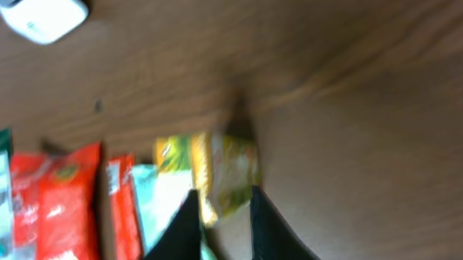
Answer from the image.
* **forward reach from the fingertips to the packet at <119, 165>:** 7.9 in.
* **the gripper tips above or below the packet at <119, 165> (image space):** Below.
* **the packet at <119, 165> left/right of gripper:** Left.
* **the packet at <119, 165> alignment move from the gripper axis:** 4.6 in to the left, 5.0 in down.
